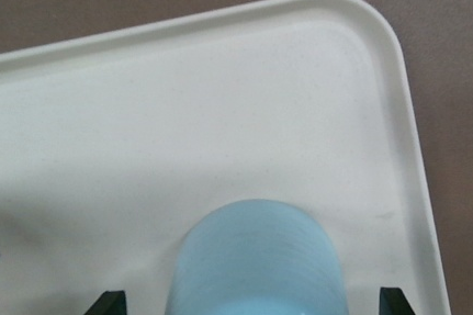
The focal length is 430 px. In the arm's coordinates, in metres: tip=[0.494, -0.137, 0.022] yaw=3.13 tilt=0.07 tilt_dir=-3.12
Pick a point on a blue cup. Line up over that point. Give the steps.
Blue cup: pixel (257, 295)
Spot straight below the gripper: (255, 270)
Gap right in the image ~ 0.001 m
Gap up in the image ~ 0.024 m (measured parallel to the ground, though from here the point appears below the landing spot)
Image right, in the arm's axes = (cos(yaw), sin(yaw)) = (cos(3.13), sin(3.13)) = (-1.000, 0.012)
Image up, in the arm's axes = (-sin(yaw), cos(yaw)) = (-0.012, -1.000)
Move = gap right * image right + gap up * image up = 0.001 * (-1.000, 0.012) + 0.024 * (-0.012, -1.000) = (-0.001, -0.024) m
Goal = tip + move = (0.494, -0.137) + (-0.001, -0.024) = (0.493, -0.161) m
Length of the move = sqrt((-0.001)**2 + (-0.024)**2) = 0.024 m
Already lined up (within 0.02 m)? 0.024 >= 0.02, so no
